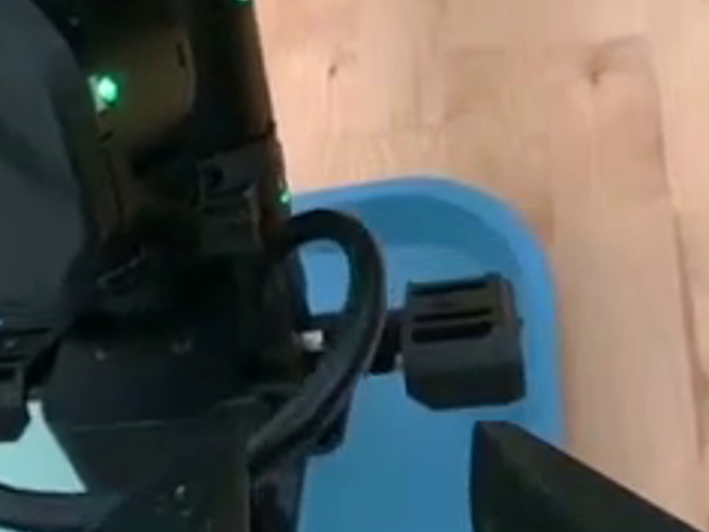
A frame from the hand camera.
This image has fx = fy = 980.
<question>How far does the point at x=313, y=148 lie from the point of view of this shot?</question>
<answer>48.0 cm</answer>
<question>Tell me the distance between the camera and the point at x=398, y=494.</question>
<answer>37.7 cm</answer>
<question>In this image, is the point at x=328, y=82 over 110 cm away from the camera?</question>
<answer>no</answer>
